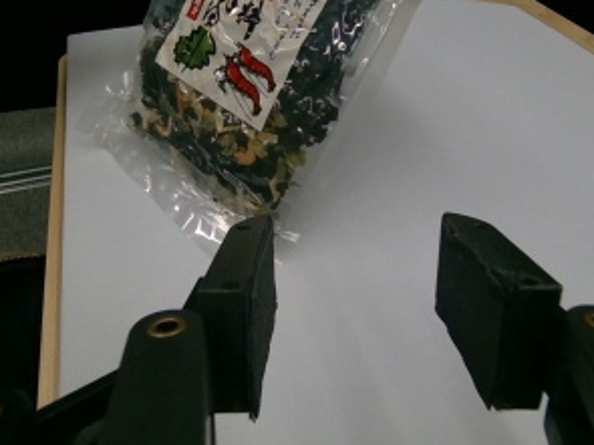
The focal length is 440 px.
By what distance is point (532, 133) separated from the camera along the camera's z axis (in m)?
0.341

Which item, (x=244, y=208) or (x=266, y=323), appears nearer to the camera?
(x=266, y=323)

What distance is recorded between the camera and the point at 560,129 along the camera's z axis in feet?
1.133

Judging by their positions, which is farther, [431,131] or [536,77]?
[536,77]

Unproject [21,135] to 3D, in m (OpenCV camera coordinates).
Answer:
(-0.860, -0.271, 1.402)

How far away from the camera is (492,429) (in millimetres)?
194

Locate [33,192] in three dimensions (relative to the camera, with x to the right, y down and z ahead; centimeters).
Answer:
(-72.8, -8.4, 124.3)

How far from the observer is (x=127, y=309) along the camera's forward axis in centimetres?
24.0

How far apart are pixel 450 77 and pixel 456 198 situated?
0.526ft

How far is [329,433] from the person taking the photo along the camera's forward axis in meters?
0.196

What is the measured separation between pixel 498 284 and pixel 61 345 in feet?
0.737

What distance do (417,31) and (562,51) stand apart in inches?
5.92

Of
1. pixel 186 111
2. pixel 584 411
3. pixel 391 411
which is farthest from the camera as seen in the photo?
pixel 186 111

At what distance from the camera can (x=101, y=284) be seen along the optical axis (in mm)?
251

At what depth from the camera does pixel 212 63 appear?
27.0cm

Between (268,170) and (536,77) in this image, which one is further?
(536,77)

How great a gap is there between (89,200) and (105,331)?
103 millimetres

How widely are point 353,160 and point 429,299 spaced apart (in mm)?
123

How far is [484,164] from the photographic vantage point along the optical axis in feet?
1.039

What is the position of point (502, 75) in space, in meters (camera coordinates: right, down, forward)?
(0.195, -0.139, 0.402)

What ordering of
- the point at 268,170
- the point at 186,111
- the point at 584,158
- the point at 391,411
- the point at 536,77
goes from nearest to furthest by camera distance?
the point at 391,411 → the point at 268,170 → the point at 186,111 → the point at 584,158 → the point at 536,77

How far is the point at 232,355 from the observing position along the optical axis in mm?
74

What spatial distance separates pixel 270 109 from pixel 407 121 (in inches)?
5.66
